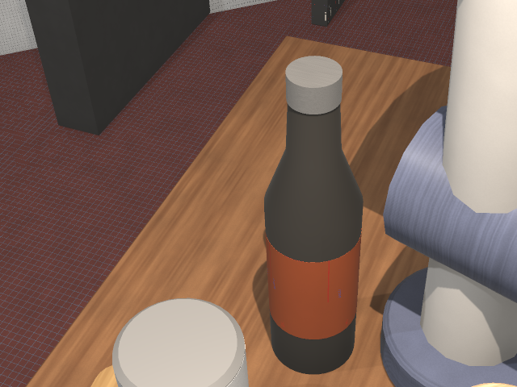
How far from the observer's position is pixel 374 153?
0.727 m

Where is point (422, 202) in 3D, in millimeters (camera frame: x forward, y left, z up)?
(443, -91, -5)

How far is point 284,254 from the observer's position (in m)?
0.481

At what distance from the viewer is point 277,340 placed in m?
0.551

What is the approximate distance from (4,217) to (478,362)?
1.717 metres

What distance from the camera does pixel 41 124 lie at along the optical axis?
2.318 meters

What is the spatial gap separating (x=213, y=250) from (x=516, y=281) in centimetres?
28.3

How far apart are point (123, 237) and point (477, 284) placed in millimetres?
1569

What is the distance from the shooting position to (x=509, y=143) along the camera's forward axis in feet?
1.262

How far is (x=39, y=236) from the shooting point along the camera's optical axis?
6.488 ft

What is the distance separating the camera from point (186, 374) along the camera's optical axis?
0.427m

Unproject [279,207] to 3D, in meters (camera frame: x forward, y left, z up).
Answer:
(0.464, -0.012, -0.008)

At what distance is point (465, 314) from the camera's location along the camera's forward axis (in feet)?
1.586

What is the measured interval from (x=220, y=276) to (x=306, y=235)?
17.7 centimetres

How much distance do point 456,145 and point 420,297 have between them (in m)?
0.175

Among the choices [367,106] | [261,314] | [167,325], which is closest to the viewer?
[167,325]

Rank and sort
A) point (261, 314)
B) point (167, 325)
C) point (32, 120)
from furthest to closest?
point (32, 120), point (261, 314), point (167, 325)

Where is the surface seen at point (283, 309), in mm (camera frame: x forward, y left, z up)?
(518, -16, -75)

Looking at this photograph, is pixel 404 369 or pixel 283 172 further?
pixel 404 369

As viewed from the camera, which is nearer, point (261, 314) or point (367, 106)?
point (261, 314)

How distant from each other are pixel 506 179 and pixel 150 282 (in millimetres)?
314

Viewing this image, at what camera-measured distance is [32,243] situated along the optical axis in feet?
6.430
